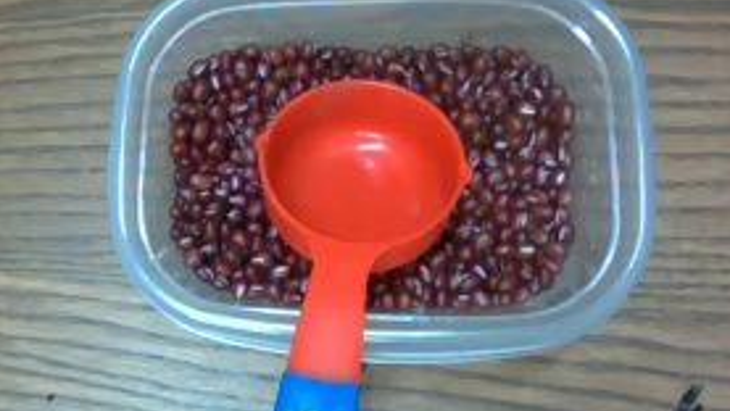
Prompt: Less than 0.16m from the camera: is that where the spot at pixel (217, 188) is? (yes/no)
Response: No

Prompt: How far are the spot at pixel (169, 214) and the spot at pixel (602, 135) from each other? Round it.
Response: ~0.14m

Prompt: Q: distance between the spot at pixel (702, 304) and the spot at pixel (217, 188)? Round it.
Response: ~0.18m

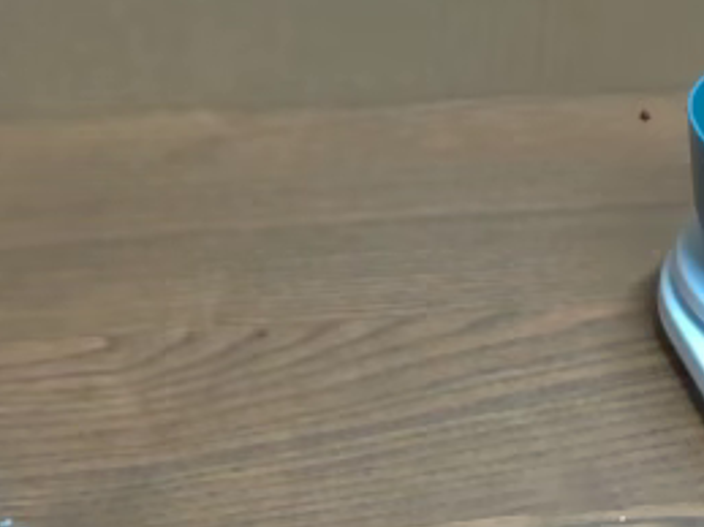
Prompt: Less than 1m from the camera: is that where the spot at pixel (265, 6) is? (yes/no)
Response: Yes

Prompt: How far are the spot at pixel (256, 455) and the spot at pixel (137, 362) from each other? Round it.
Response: ~0.08m

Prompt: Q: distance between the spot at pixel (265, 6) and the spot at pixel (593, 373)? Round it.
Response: ~0.35m

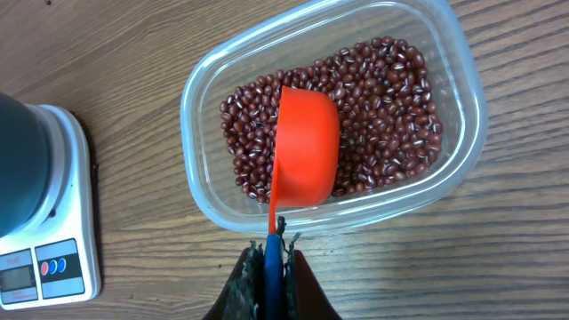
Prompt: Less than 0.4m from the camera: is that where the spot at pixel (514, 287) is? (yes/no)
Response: Yes

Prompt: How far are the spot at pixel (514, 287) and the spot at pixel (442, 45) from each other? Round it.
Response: ~0.15m

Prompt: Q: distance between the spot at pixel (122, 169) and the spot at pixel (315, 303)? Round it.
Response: ~0.30m

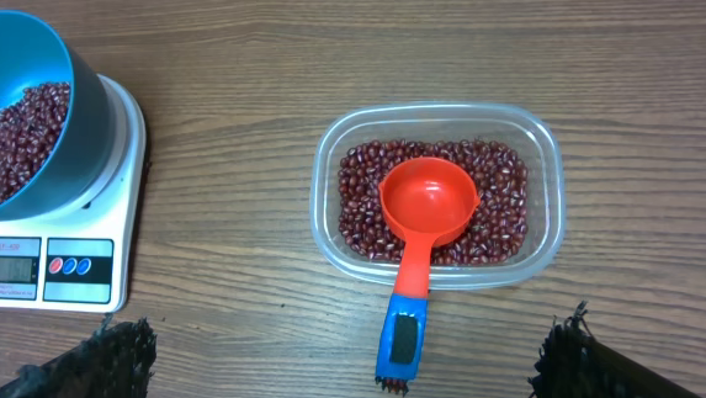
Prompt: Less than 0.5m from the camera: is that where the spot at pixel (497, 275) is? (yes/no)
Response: Yes

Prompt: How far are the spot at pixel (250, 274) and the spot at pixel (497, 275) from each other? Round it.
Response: ~0.20m

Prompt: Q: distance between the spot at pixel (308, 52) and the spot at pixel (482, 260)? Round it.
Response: ~0.25m

